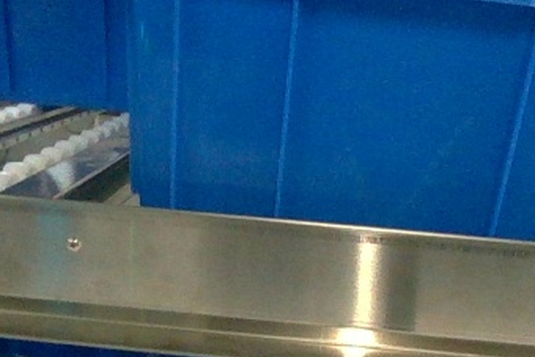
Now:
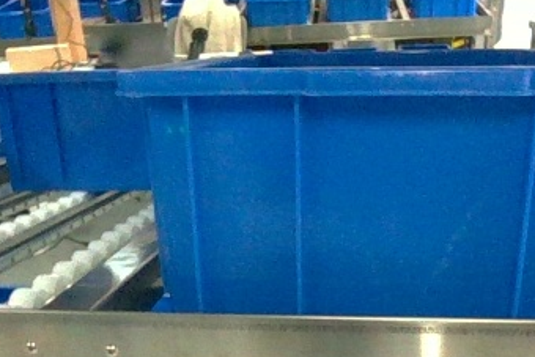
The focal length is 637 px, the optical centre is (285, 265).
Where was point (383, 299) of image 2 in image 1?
[362, 212]
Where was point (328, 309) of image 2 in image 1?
[305, 217]
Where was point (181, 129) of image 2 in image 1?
[170, 7]
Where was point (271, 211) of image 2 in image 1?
[257, 108]
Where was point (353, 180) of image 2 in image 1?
[346, 82]
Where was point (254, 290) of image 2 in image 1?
[230, 192]
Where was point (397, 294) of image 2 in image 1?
[377, 208]
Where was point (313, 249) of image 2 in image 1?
[297, 152]
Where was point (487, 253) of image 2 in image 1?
[471, 172]
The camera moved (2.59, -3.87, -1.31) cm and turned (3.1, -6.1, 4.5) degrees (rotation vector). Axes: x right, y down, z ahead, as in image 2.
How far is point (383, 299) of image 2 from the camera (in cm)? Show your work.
In image 1: (362, 212)
Lens distortion: small
Corrected for the turn = (362, 212) rotated by (-3.1, 6.1, -4.5) degrees = (428, 237)
Disparity in y = 237 - 299 = -62 px
Pixels from centre = 237 - 265 = -28 px
Depth = (focal length · move down - pixels from centre · move ahead) / disparity = (637 · (-3.87) - (-28) · (-1.31)) / (-62) = (-2465.19 - 36.68) / (-62) = -2501.87 / (-62) = 40.4 cm
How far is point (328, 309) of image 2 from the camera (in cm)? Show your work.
In image 1: (305, 217)
Lens distortion: small
Corrected for the turn = (305, 217) rotated by (-3.1, 6.1, -4.5) degrees = (371, 247)
Disparity in y = 247 - 309 = -62 px
Pixels from centre = 247 - 265 = -18 px
Depth = (focal length · move down - pixels from centre · move ahead) / disparity = (637 · (-3.87) - (-18) · (-1.31)) / (-62) = (-2465.19 - 23.58) / (-62) = -2488.77 / (-62) = 40.1 cm
